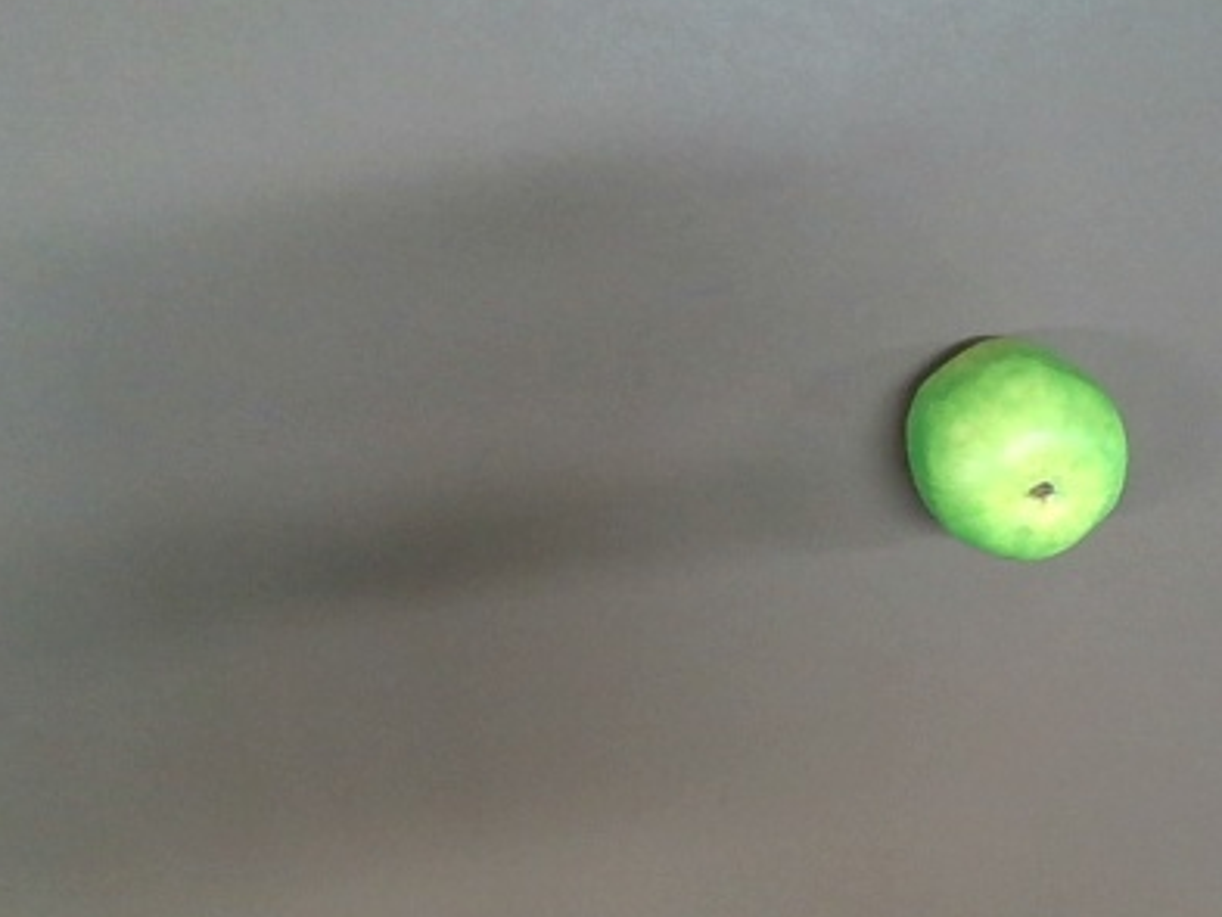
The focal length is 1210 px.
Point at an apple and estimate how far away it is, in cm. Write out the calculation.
Position in the image: (1012, 433)
Edge pixels: (935, 370), (1091, 526)
Span in the image = √((1091 − 935)² + (526 − 370)²) = 221 px
Physical span ≈ 8.2 cm
Depth = focal length × physical span / span in the image = 1210 × 8.2 / 221 = 44.9 cm
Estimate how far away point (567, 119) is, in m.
0.431
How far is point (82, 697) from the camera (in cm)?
52.1
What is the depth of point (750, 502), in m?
0.497
